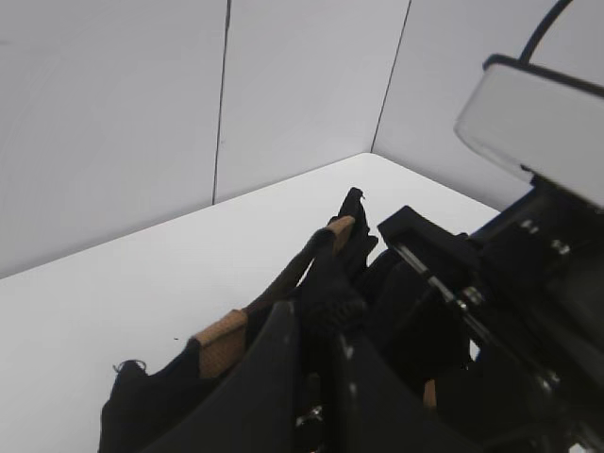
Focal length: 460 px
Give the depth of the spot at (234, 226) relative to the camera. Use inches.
23.1
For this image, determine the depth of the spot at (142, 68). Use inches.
18.2
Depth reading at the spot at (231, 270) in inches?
20.2
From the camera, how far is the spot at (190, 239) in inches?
21.6
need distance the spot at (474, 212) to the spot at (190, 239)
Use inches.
16.9
